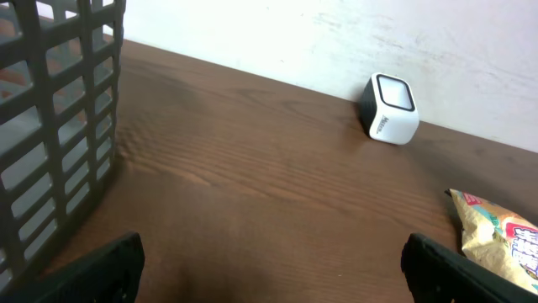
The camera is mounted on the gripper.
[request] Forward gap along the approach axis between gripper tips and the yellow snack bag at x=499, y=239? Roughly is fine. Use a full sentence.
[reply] In the pointing direction, the distance still to close between the jaws and the yellow snack bag at x=499, y=239 is 17 centimetres.
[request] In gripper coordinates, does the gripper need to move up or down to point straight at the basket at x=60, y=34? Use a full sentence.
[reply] In the gripper's own frame, pointing straight at the basket at x=60, y=34 requires the gripper to move up.
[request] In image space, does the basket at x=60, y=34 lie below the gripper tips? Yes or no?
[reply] No.
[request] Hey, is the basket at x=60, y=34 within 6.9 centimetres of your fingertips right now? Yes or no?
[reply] No.
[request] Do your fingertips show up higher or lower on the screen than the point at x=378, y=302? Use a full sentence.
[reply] The fingertips are higher in the picture.
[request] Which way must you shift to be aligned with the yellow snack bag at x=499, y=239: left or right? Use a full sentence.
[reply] Horizontally, the yellow snack bag at x=499, y=239 is offset from the gripper to the right.
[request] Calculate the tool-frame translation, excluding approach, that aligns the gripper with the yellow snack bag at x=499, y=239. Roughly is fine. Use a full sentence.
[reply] In the end effector's frame, pointing the fingers straight at the yellow snack bag at x=499, y=239 calls for a shift of 27 centimetres to the right and 16 centimetres down.
